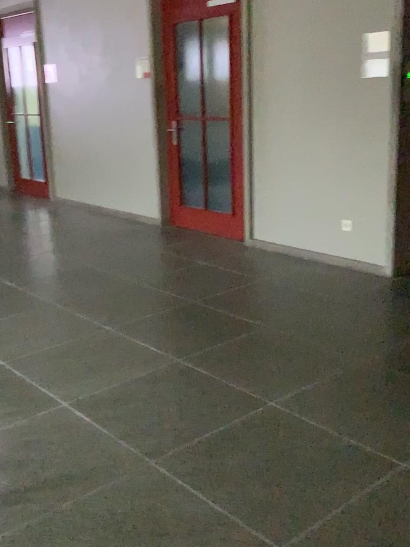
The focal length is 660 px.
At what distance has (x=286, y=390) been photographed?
10.4 ft

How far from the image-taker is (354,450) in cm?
266

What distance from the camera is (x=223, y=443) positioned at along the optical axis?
2738mm

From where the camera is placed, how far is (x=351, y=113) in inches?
188

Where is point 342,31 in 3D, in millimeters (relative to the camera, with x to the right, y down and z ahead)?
(974, -1713, 4660)

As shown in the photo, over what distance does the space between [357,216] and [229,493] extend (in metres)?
2.97

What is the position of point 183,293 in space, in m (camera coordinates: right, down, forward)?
(-0.15, 0.14, 4.62)

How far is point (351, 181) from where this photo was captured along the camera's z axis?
4.90 meters

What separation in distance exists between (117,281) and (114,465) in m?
2.45

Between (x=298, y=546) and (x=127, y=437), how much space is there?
3.04 ft

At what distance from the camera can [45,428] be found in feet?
9.49

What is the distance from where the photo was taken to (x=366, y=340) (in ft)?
12.3

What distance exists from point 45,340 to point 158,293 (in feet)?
3.29

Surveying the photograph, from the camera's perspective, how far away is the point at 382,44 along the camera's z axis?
4477mm

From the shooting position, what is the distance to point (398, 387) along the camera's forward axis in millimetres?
3173

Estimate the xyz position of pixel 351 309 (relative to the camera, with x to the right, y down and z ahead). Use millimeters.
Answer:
(920, 225, 4225)
